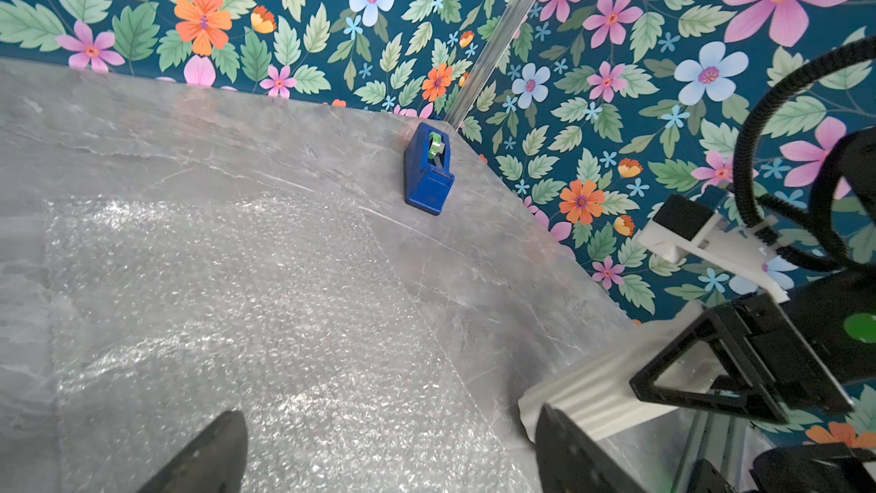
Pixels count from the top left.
* **lateral gap from the jaws to the vase:** 15.8 centimeters to the right
* **the blue tape dispenser approach depth from fingertips:** 42.7 centimeters
* **side offset from the jaws to the blue tape dispenser:** 4.2 centimeters to the right
